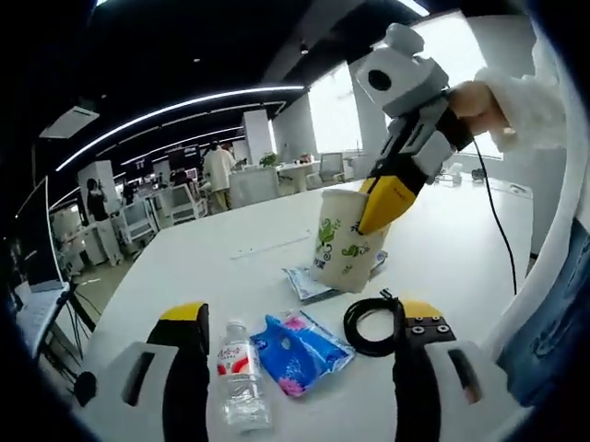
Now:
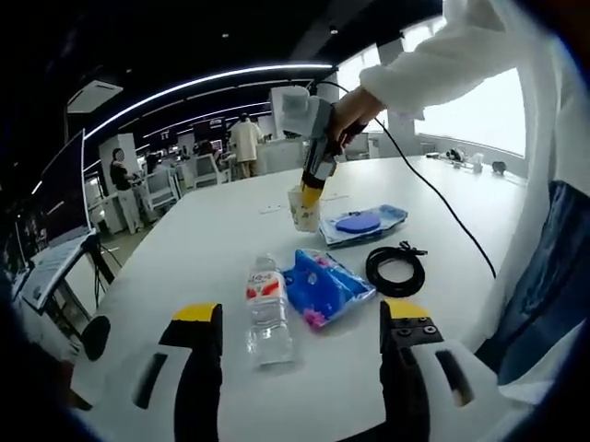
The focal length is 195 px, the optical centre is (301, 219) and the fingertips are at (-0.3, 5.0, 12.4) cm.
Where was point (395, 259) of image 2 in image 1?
[376, 310]
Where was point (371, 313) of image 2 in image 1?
[350, 378]
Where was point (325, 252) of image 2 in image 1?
[299, 310]
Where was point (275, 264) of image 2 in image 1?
[245, 331]
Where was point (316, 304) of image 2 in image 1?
[291, 372]
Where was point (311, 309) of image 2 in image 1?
[286, 378]
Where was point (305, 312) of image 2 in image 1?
[280, 381]
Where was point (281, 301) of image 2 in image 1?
[252, 378]
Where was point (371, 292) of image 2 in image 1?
[349, 358]
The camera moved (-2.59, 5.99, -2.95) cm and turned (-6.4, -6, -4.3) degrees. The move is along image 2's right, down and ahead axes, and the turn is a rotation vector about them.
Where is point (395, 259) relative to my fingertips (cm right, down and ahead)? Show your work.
Match in image 1: (376, 310)
Lens distortion: too large to triangulate
Estimated depth ≈ 31.9 cm
Right of the camera ≈ 17.2 cm
Down from the camera ≈ 7.3 cm
Offset = (right, down, depth) - fingertips = (17.2, 7.3, 31.9) - (-0.3, 5.0, 12.4) = (17.5, 2.3, 19.5) cm
Between the fingers? no
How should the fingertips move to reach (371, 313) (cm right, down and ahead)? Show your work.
Match in image 1: (350, 378)
Lens distortion: too large to triangulate
Estimated depth ≈ 22.9 cm
Right of the camera ≈ 9.4 cm
Down from the camera ≈ 12.8 cm
Offset = (right, down, depth) - fingertips = (9.4, 12.8, 22.9) - (-0.3, 5.0, 12.4) = (9.7, 7.8, 10.5) cm
Between the fingers? no
